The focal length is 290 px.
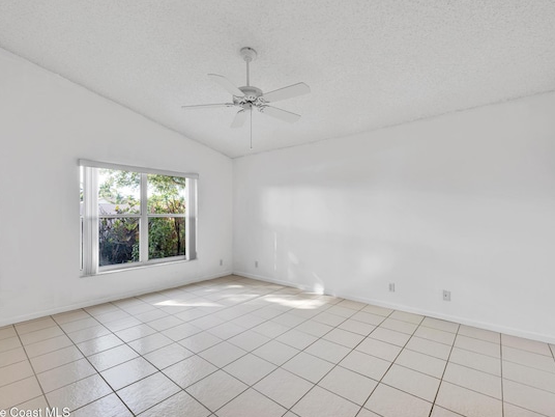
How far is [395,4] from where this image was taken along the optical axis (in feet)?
7.00

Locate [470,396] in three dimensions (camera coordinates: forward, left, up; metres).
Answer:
(2.16, -1.39, -1.37)

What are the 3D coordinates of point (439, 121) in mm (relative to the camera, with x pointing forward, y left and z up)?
(3658, -1977, 1060)

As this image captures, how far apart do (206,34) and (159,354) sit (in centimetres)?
297

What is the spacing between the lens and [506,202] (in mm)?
3251

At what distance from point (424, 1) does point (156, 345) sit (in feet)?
11.9

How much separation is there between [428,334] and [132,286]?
4.01 metres

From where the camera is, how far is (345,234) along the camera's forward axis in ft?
14.4

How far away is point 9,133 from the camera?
314 cm

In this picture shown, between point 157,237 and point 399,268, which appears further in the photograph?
point 157,237

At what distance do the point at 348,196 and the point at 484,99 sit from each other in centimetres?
191

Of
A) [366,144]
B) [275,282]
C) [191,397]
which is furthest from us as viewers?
[275,282]

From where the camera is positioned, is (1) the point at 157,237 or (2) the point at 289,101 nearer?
(2) the point at 289,101

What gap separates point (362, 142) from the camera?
426cm

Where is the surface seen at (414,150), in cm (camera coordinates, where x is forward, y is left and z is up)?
(383, -176, 74)

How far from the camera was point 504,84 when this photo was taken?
9.80 feet

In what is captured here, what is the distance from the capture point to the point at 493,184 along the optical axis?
3318 millimetres

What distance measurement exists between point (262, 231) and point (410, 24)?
389 centimetres

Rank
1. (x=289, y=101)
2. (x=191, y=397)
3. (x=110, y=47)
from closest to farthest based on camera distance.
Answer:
(x=191, y=397) < (x=110, y=47) < (x=289, y=101)

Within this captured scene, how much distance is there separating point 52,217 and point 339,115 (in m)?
3.92

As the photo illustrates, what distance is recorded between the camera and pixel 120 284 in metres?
4.13

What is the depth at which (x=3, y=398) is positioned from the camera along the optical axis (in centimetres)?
190

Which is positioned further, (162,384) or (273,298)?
(273,298)
